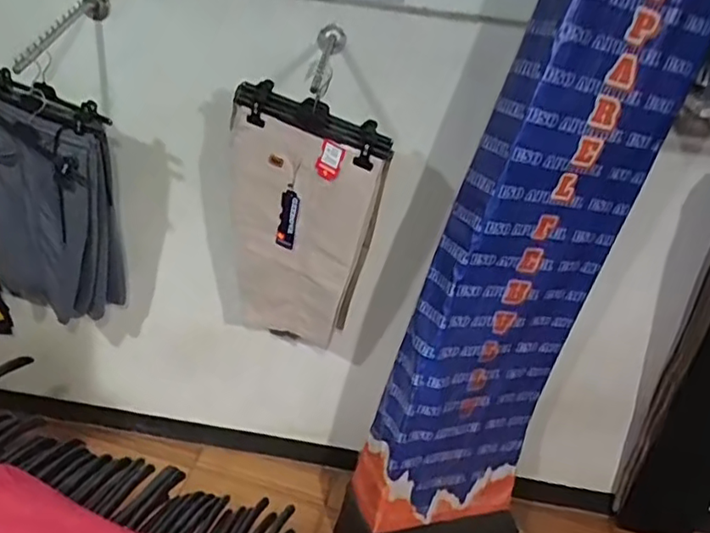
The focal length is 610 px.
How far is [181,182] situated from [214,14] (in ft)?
1.406

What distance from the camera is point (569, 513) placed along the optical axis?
173.4cm

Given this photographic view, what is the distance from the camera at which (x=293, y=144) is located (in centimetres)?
120.7

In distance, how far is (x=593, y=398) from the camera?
60.84 inches

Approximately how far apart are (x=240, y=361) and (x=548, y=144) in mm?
995

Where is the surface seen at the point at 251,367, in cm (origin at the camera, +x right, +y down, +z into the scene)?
(-28.9, 28.0, 168.4)

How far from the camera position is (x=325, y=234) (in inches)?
50.65

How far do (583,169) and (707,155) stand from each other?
0.288 m

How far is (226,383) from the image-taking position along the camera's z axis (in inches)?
67.14

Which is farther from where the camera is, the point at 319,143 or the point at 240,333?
the point at 240,333

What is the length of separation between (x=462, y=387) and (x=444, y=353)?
13.1 cm

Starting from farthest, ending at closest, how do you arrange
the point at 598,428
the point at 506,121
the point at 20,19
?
the point at 598,428, the point at 20,19, the point at 506,121

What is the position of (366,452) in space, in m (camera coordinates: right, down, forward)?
(0.027, 0.438, 1.440)

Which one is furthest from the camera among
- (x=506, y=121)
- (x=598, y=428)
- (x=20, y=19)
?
(x=598, y=428)

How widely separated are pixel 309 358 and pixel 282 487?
37.1cm

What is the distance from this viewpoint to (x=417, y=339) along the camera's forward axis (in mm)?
1303

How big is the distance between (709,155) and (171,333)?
52.22 inches

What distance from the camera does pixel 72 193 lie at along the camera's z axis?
1193mm

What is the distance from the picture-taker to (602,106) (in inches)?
41.84

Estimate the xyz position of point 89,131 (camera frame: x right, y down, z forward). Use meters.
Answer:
(-0.515, -0.261, 1.149)

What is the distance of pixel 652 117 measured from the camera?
1.098m

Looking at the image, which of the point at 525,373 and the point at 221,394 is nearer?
the point at 525,373
